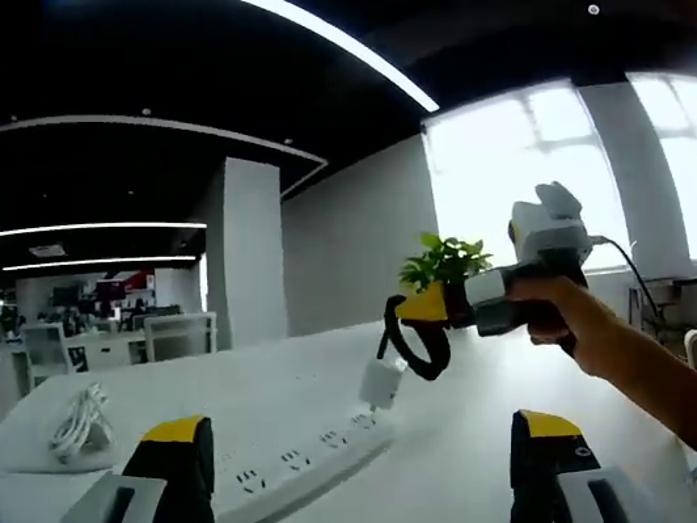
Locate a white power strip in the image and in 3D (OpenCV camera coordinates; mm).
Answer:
(298, 463), at (-43, 163, 179)

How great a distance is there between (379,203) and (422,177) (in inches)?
21.55

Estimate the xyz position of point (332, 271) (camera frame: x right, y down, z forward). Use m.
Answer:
(-0.193, 0.123, 3.269)

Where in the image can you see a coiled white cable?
[79,420]

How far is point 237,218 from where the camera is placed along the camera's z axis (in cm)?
281.4

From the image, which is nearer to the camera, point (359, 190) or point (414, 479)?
point (414, 479)

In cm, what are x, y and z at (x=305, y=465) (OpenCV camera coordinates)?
(-3.6, 16.3, 17.7)

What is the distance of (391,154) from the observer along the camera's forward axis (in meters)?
2.800

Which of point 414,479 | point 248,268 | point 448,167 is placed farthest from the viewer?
point 248,268

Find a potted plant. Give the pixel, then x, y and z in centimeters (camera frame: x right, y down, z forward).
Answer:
(446, 260), at (35.3, -0.9, 96.2)

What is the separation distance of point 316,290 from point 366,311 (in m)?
0.801

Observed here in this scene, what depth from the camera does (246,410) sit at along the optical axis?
36.2cm

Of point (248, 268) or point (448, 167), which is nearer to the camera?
point (448, 167)

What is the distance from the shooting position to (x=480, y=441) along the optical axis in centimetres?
21.0

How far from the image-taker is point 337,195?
3.269 metres

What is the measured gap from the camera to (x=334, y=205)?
3.298 metres

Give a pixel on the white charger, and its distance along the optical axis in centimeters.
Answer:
[381, 383], 24.6 centimeters

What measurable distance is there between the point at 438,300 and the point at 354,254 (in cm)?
283.5

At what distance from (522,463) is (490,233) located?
241.0cm

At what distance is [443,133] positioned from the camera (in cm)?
244.9

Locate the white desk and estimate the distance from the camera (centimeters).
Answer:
(448,511), 12.4 centimeters

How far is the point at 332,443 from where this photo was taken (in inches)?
8.30
